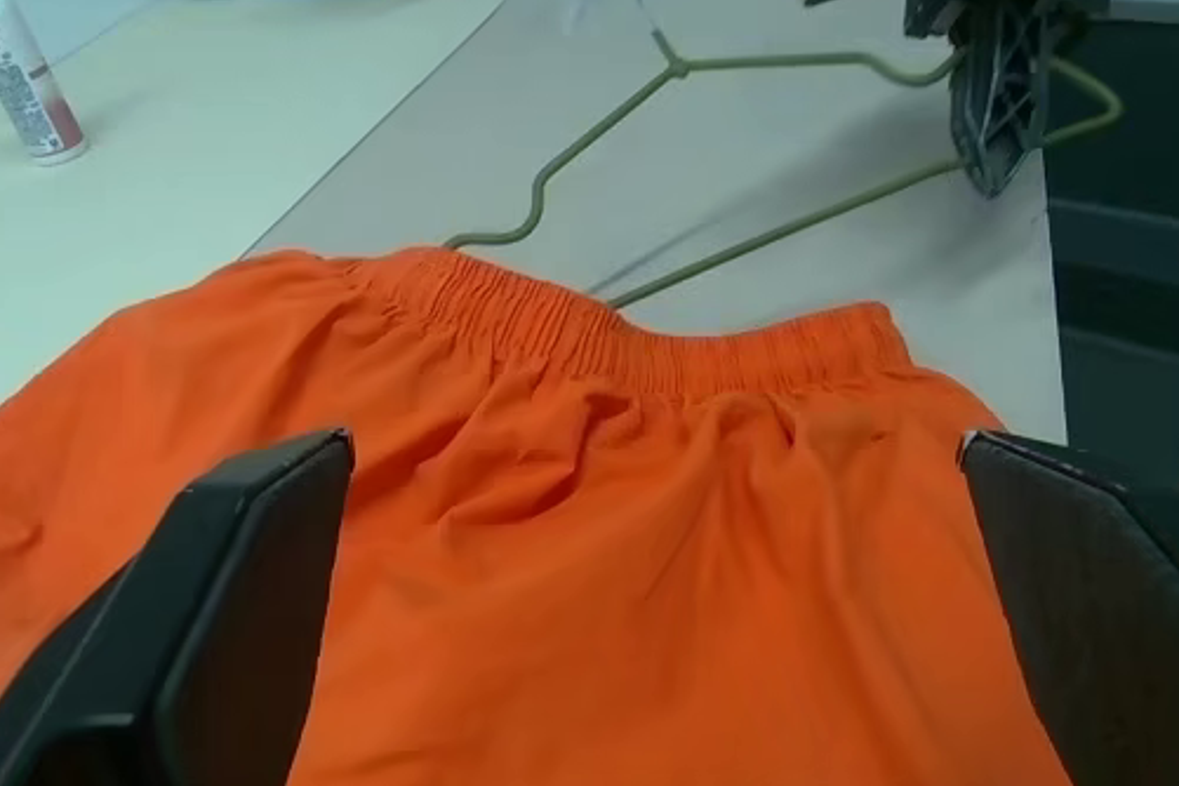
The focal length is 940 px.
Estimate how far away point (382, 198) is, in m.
0.536
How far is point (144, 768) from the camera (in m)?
0.061
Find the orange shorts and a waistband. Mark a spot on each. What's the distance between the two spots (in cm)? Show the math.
Orange shorts: at (671, 657), depth ~ 25.2 cm
Waistband: at (525, 318), depth ~ 35.1 cm
Gap in the image plane ~ 11.0 cm
Depth gap = 35.1 - 25.2 = 9.9 cm
Distance = sqrt(gap in the image plane**2 + depth gap**2) = sqrt(11.0**2 + 9.9**2) = 14.8 cm
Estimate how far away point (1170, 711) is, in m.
0.070
